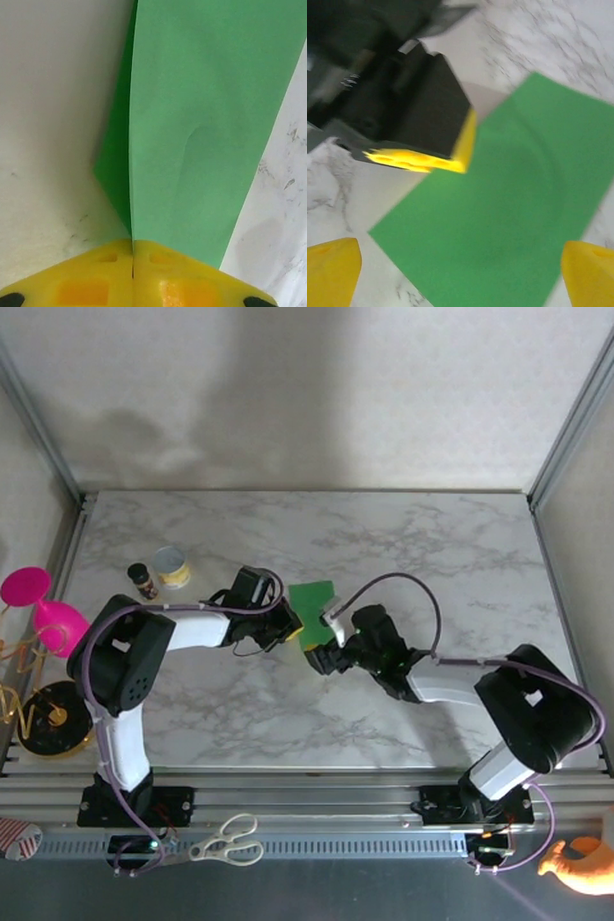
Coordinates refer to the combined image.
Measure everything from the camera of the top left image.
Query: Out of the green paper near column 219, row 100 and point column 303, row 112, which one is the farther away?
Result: The farther one is point column 303, row 112.
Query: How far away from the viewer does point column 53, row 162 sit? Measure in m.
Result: 0.076 metres, roughly.
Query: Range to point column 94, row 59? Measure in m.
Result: 0.074 metres.
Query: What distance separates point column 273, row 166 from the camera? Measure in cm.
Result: Maybe 18.6 centimetres.
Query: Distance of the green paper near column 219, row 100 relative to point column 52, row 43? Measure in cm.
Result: That's roughly 6.6 centimetres.
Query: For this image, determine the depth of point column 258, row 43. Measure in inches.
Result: Close to 4.9 inches.
